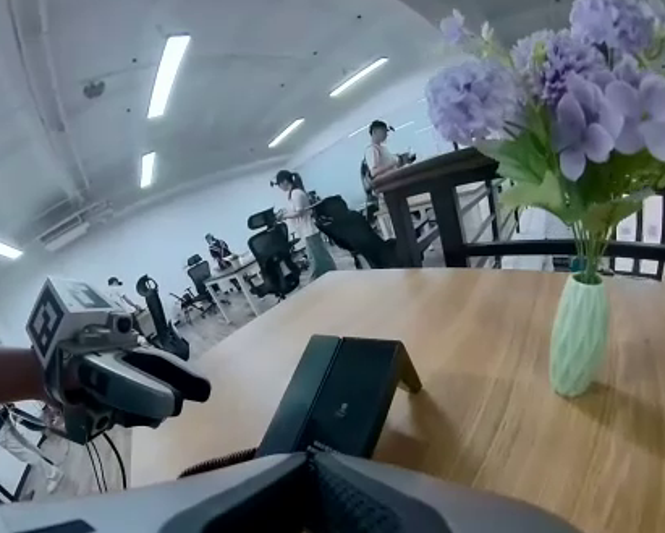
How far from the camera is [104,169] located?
10.228 feet

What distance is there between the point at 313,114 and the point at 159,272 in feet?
14.71

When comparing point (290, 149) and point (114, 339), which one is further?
point (290, 149)

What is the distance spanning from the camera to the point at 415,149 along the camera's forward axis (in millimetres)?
4804

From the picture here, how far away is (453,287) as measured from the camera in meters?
0.50

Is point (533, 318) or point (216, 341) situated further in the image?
point (216, 341)

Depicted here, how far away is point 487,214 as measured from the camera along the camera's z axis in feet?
5.29

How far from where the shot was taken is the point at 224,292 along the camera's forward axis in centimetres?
487.1

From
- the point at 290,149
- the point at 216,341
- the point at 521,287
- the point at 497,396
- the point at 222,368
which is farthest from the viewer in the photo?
the point at 290,149

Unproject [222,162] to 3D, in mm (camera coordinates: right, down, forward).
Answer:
(-2337, -2373, 5119)

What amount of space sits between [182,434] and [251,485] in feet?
1.35

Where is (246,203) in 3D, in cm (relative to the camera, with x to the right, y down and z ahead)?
(-187.8, -146.8, 538.9)

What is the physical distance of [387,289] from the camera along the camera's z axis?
0.61 m

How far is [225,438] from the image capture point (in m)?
0.28

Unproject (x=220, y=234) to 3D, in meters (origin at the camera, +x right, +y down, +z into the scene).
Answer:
(-2.313, -0.754, 4.936)

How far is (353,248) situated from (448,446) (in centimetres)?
169.0

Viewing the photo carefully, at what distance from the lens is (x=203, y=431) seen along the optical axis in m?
0.31

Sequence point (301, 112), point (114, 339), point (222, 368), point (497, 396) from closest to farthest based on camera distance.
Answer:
point (114, 339), point (497, 396), point (222, 368), point (301, 112)

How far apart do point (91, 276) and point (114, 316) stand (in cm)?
506.1

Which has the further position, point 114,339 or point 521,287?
point 521,287

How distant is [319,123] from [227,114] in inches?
83.87

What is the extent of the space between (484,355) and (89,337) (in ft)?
1.49

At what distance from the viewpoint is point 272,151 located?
19.130 ft
